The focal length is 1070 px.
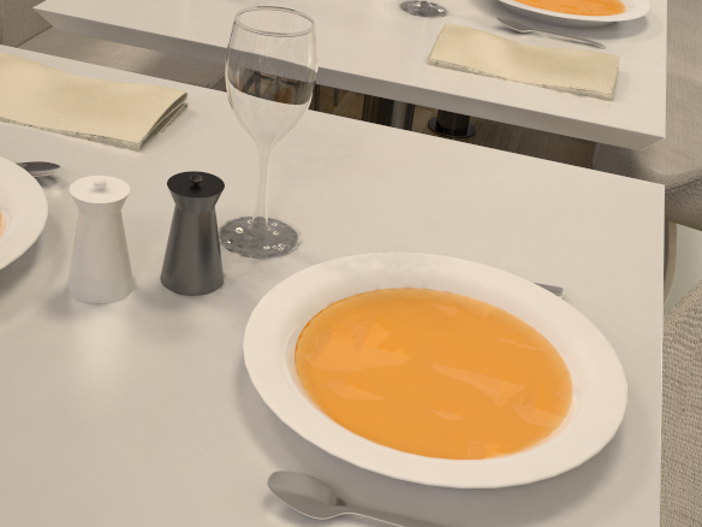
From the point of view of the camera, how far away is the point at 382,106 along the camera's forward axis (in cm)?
201

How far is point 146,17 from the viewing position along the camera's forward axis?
160cm

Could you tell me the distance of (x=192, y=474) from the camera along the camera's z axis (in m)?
0.78

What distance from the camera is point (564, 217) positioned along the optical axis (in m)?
1.20

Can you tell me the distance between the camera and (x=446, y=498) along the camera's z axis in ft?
2.59

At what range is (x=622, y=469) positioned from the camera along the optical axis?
2.75ft

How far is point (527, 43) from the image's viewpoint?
169cm

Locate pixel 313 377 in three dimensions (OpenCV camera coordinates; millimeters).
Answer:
(-31, 92, 866)

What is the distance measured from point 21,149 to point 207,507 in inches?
23.2

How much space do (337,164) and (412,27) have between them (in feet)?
1.77

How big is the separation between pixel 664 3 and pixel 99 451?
5.10 feet

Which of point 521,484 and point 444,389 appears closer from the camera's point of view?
point 521,484

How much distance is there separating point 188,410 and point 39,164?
0.43 meters

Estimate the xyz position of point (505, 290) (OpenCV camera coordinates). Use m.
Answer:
(0.14, 0.03, 0.99)

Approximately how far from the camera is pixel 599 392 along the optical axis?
0.87 metres

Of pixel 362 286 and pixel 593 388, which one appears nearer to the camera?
pixel 593 388

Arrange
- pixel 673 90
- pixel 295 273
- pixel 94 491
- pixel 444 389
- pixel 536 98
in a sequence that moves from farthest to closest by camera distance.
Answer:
pixel 673 90 → pixel 536 98 → pixel 295 273 → pixel 444 389 → pixel 94 491

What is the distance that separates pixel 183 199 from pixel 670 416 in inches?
27.5

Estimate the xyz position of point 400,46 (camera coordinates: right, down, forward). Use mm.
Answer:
(76, -331, 1619)

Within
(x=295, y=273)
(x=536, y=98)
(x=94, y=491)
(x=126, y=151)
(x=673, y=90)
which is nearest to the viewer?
(x=94, y=491)

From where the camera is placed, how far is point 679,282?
2.57 m

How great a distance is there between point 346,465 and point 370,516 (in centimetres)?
6

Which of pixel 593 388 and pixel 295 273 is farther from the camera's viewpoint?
pixel 295 273
